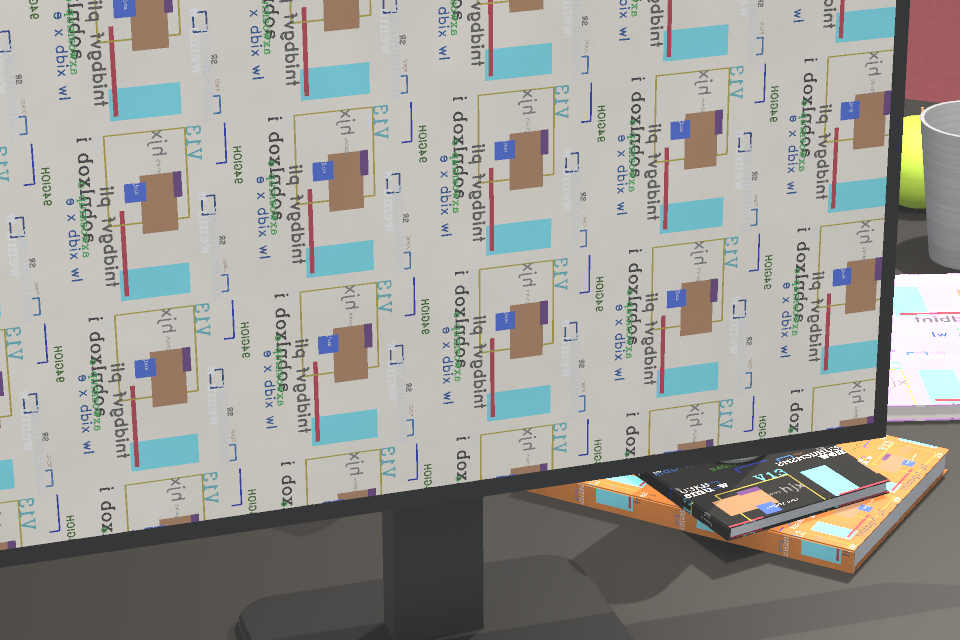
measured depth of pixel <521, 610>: 178 centimeters
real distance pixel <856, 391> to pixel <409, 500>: 28 centimeters
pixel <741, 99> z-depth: 166 centimeters
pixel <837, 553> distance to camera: 184 centimeters
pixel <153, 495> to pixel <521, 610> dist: 26 centimeters
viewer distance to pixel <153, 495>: 165 centimeters
